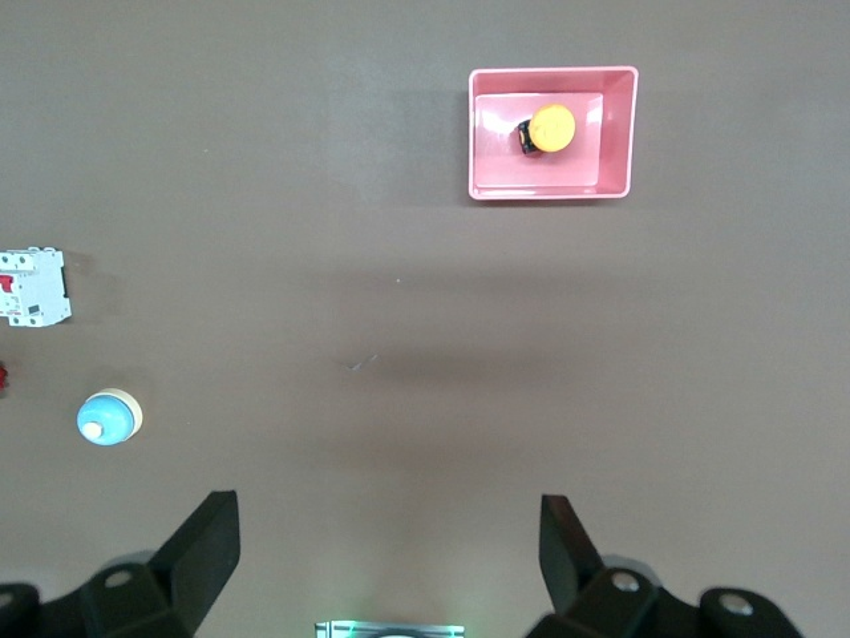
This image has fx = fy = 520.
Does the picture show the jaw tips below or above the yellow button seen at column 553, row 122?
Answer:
Below
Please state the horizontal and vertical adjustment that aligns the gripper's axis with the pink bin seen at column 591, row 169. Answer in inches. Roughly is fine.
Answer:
Right 7 inches, then up 7 inches
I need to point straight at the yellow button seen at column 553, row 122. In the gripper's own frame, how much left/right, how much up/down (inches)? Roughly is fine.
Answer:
Right 5 inches, then up 8 inches
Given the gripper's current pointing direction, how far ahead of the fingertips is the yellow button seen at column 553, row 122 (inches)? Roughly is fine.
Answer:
Roughly 12 inches
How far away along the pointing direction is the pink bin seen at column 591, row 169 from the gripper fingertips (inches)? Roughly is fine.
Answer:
Roughly 15 inches
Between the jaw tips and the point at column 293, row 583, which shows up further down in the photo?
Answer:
The point at column 293, row 583
